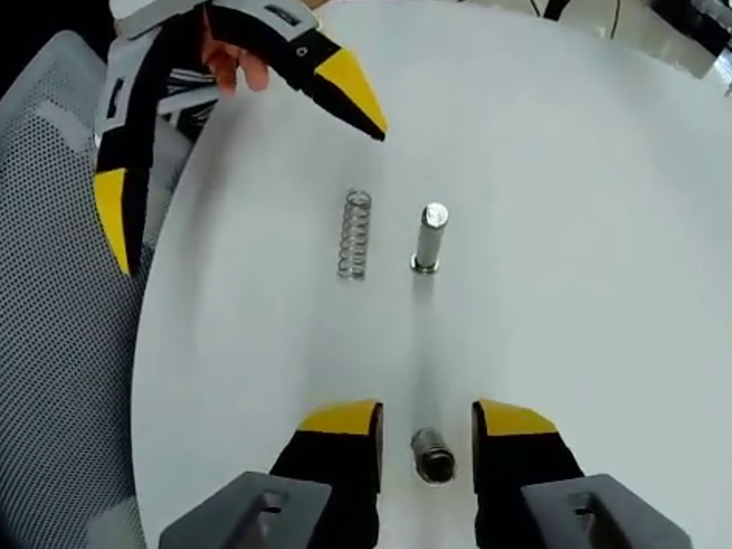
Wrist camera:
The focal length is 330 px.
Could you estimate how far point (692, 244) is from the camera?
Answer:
6.9 inches
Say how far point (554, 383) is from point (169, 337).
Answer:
9.5 inches
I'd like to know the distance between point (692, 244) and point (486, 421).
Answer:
10.4 inches
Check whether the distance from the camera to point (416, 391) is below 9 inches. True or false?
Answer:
True
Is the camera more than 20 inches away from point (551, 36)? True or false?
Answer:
False
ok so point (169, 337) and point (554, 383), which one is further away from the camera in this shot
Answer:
Point (169, 337)
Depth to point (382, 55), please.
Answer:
10.5 inches
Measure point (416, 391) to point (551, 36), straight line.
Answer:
16.6 inches
